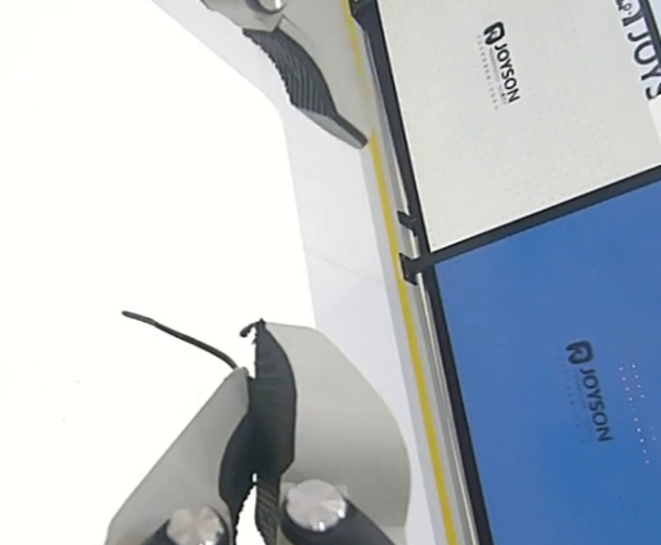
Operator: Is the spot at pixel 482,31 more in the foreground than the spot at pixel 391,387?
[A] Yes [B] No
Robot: [B] No
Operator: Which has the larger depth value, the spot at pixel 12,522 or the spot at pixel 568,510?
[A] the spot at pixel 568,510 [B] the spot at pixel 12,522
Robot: [A] the spot at pixel 568,510
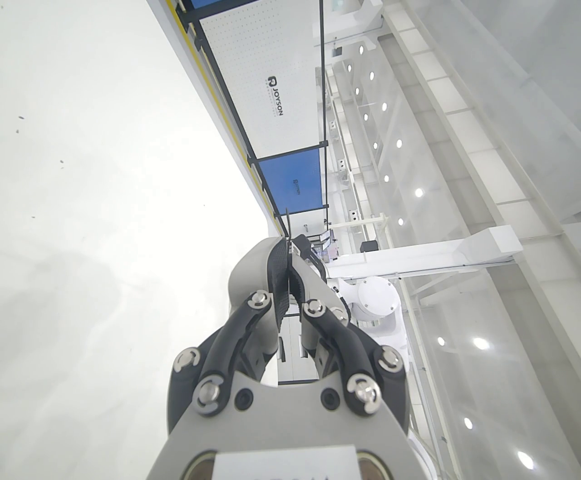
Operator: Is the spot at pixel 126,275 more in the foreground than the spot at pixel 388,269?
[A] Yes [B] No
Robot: [A] Yes
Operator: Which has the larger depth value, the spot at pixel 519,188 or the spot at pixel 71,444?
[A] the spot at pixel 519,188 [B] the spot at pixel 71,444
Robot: [A] the spot at pixel 519,188
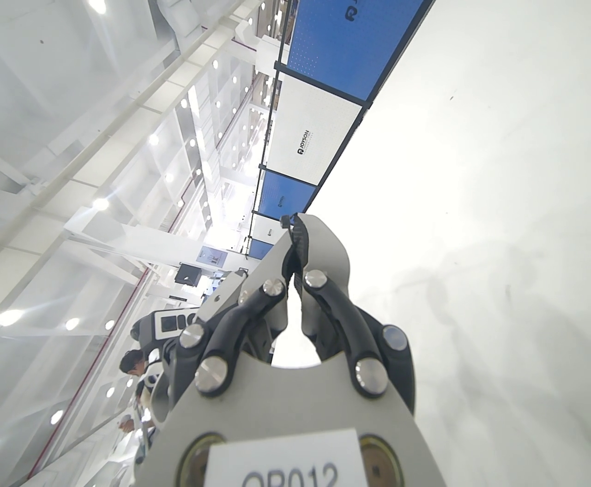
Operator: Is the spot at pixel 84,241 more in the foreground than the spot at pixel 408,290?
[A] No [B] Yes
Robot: [A] No
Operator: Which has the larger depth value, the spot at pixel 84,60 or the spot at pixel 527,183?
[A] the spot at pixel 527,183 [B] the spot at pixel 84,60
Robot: [B] the spot at pixel 84,60
